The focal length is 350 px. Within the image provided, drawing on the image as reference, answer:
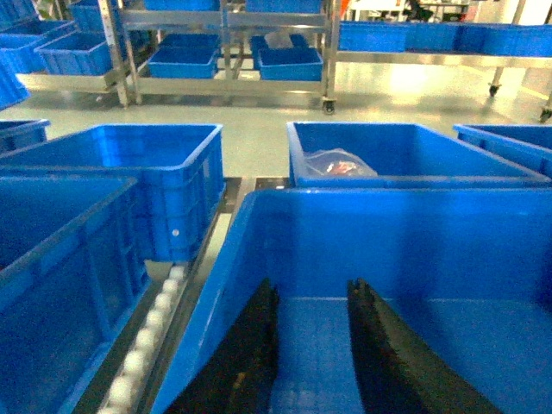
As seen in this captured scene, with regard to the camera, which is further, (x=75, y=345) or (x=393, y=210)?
(x=393, y=210)

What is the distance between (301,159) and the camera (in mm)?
570

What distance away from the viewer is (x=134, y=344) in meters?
0.438

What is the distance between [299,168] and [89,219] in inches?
11.14

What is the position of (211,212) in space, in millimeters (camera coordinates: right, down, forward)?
(-158, -5, 756)

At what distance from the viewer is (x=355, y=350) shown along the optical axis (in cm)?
8.6

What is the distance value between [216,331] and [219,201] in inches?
24.42

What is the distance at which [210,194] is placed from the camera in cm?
75.4

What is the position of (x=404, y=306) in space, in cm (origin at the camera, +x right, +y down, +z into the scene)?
(15.9, 12.3, 46.8)

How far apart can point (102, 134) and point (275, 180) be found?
462mm

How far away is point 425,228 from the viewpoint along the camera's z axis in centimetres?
44.2

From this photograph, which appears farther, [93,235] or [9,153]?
[9,153]

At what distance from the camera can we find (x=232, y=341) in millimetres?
74

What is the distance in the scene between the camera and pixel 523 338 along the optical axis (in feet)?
1.372

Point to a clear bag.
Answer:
(336,163)

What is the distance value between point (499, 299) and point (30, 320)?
534 millimetres

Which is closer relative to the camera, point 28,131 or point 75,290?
point 75,290

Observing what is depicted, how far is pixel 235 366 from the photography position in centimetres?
7.1
